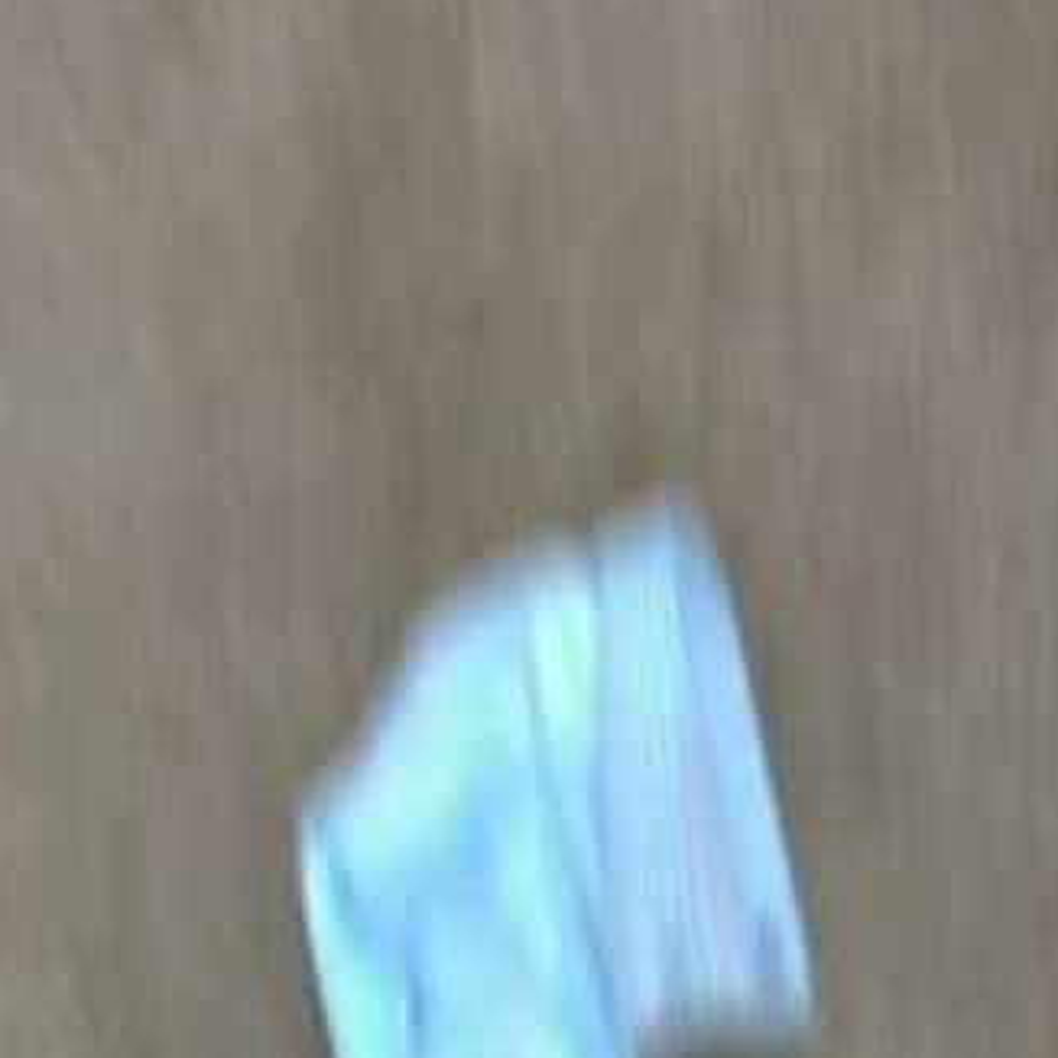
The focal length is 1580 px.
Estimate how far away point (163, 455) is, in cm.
31.9
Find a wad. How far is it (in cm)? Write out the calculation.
Position in the image: (553, 907)
Endpoints: (323, 1008), (799, 907)
Span in the image = sqrt((799 - 323)^2 + (1008 - 907)^2) = 487 px
Physical span ≈ 9.0 cm
Distance from the camera = focal length * physical span / span in the image = 1580 * 9.0 / 487 = 29.2 cm
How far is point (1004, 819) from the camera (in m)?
0.300
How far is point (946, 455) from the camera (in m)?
0.315
